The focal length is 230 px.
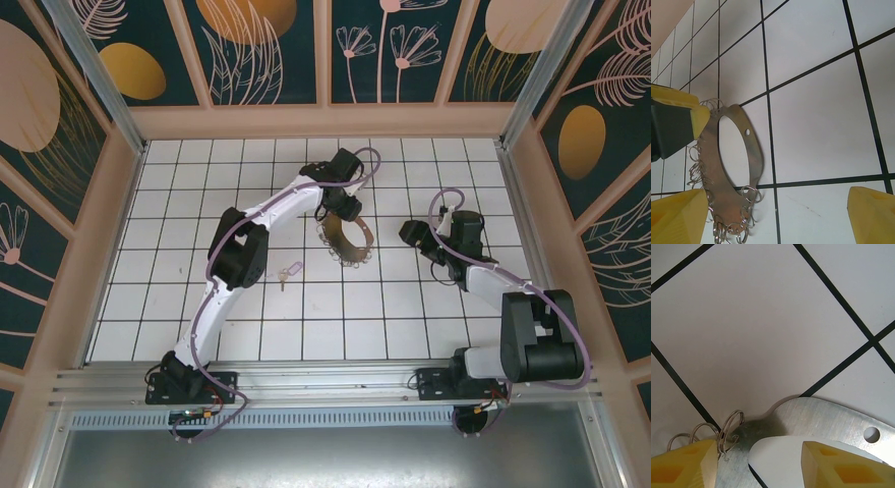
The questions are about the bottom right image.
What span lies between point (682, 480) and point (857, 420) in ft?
0.328

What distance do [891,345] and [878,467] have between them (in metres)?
0.082

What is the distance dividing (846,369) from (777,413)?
0.152ft

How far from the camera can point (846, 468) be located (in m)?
0.073

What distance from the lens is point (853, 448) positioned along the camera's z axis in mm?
128

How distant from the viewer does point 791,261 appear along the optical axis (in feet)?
0.418

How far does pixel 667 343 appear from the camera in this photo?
121 millimetres

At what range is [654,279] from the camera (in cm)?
12.1

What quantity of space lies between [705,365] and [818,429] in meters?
0.072

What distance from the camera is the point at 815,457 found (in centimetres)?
7.5

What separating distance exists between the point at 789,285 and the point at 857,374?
0.207 ft

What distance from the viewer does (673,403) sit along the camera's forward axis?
0.395ft

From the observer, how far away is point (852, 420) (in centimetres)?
12.9

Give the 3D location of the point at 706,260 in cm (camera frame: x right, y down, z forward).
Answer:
(-3.7, -5.9, 12.3)

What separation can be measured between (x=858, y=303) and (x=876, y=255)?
2.9 centimetres

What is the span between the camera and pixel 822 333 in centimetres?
12.8

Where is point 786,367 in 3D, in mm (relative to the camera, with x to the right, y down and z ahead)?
(8, 1, 126)

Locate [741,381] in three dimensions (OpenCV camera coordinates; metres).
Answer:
(-0.018, 0.008, 0.124)
